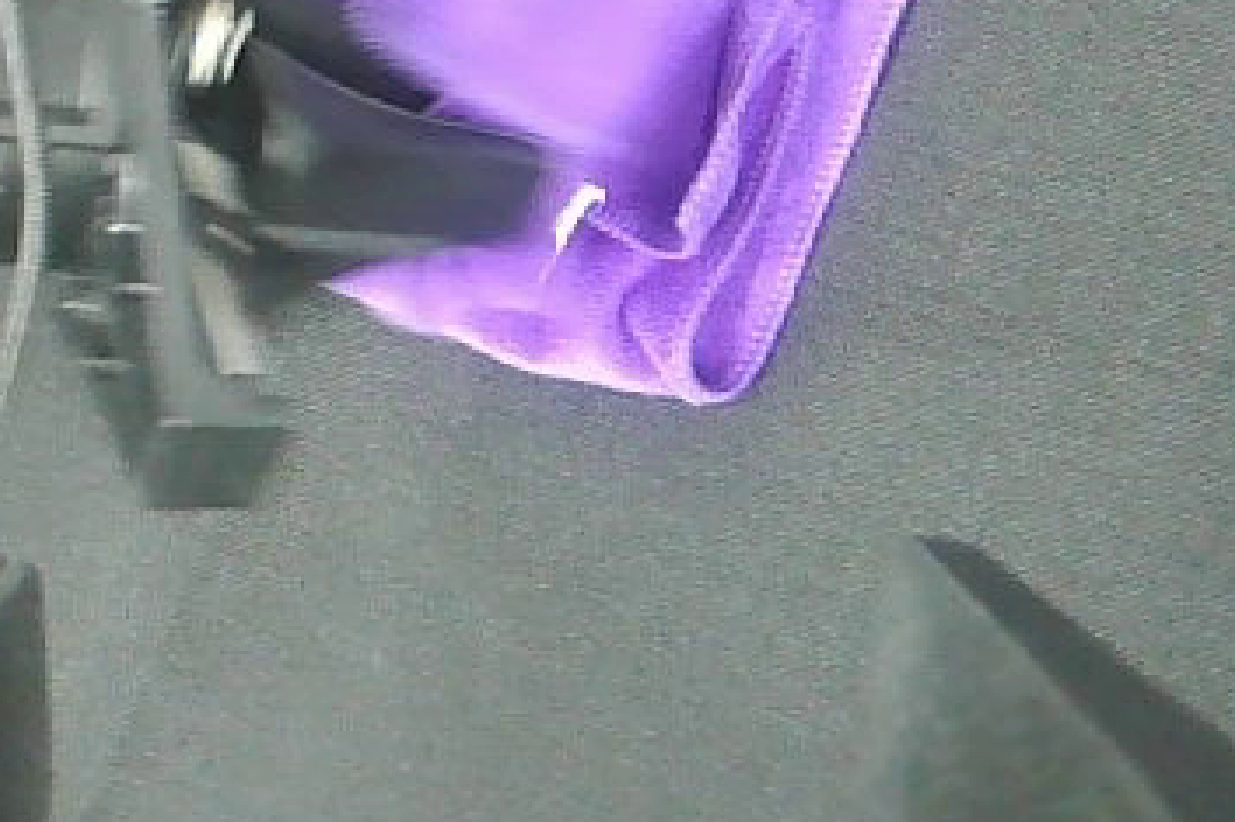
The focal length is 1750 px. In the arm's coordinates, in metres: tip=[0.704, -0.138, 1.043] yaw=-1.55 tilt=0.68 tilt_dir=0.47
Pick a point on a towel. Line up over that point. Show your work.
Towel: pixel (603, 22)
Going straight down, the gripper lands at: (844, 653)
Error right in the picture: about -0.044 m
Error up in the picture: about 0.141 m
Picture right, in the arm's axes = (cos(yaw), sin(yaw)) = (cos(-1.55), sin(-1.55)) = (0.021, -1.000)
Picture up, in the arm's axes = (-sin(yaw), cos(yaw)) = (1.000, 0.021)
Move = error right * picture right + error up * picture up = -0.044 * (0.021, -1.000) + 0.141 * (1.000, 0.021) = (0.140, 0.047) m
New position = tip + move = (0.704, -0.138) + (0.140, 0.047) = (0.844, -0.091) m
Distance to move = sqrt(0.140^2 + 0.047^2) = 0.148 m
Lined up to begin with (within 0.02 m)? 0.148 >= 0.02, so no
